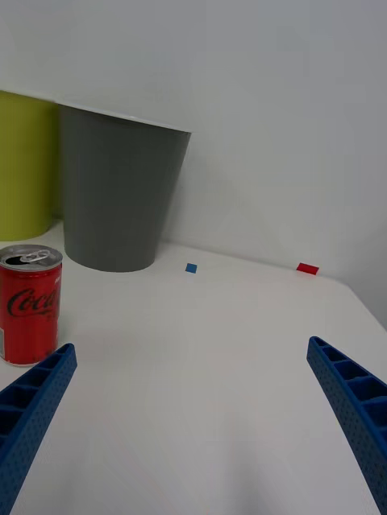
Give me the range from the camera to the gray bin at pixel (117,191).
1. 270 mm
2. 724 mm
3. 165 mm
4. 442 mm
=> 4
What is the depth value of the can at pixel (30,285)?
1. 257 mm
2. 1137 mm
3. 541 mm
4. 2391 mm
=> 1
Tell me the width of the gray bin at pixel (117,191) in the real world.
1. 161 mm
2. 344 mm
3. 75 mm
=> 1
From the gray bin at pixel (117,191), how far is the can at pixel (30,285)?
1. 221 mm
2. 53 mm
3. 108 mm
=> 1
